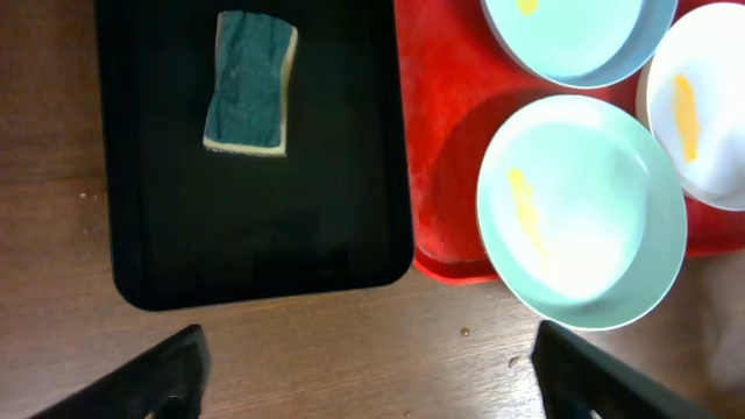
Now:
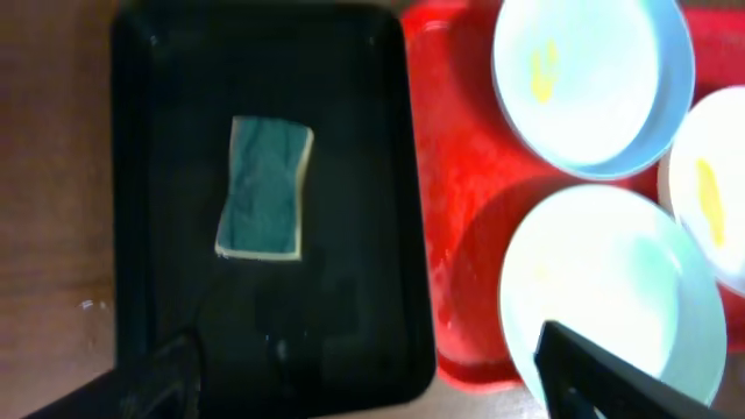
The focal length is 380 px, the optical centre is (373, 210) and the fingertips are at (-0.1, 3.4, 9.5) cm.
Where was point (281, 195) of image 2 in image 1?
[266, 90]
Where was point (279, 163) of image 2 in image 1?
[265, 58]
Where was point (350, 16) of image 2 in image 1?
out of view
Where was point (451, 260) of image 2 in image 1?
[432, 164]
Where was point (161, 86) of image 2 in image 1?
out of view
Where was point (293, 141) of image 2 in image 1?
[278, 37]
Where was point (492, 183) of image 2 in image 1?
[475, 92]
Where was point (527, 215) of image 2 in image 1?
[506, 122]
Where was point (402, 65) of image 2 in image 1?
out of view
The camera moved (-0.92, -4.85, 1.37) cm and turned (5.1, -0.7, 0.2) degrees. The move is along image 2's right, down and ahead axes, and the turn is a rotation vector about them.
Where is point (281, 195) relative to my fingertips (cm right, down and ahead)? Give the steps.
Match in image 1: (266, 90)
Lens distortion: small
With the camera's turn undone = (266, 90) rotated by (-5.1, 0.7, -0.2) degrees = (273, 127)
Disparity in y = 127 - 195 = -68 px
Pixels from centre = 127 - 210 = -83 px
Depth = (focal length × move down - pixels from centre × move ahead) / disparity = (380 × (-4.85) - (-83) × 1.37) / (-68) = (-1843 - (-113.71)) / (-68) = -1729.29 / (-68) = 25.4 cm
Right of the camera = (x - centre x) × depth / focal length = (281 - 373) × 25.4 / 380 = -6.1 cm
Down from the camera = (y - centre y) × depth / focal length = (195 - 210) × 25.4 / 380 = -1.0 cm
Offset = (right, down, depth) - fingertips = (-6.1, -1.0, 25.4) - (-0.1, 3.4, 9.5) = (-6.0, -4.4, 15.9) cm
Between the fingers? no
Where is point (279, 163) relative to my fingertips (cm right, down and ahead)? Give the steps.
Match in image 1: (265, 58)
Lens distortion: small
With the camera's turn undone = (265, 58) rotated by (-5.1, 0.7, -0.2) degrees = (273, 97)
Disparity in y = 97 - 163 = -66 px
Pixels from centre = 97 - 210 = -113 px
Depth = (focal length × move down - pixels from centre × move ahead) / disparity = (380 × (-4.85) - (-113) × 1.37) / (-66) = (-1843 - (-154.81)) / (-66) = -1688.19 / (-66) = 25.6 cm
Right of the camera = (x - centre x) × depth / focal length = (279 - 373) × 25.6 / 380 = -6.3 cm
Down from the camera = (y - centre y) × depth / focal length = (163 - 210) × 25.6 / 380 = -3.2 cm
Offset = (right, down, depth) - fingertips = (-6.3, -3.2, 25.6) - (-0.1, 3.4, 9.5) = (-6.2, -6.6, 16.1) cm
Between the fingers? no
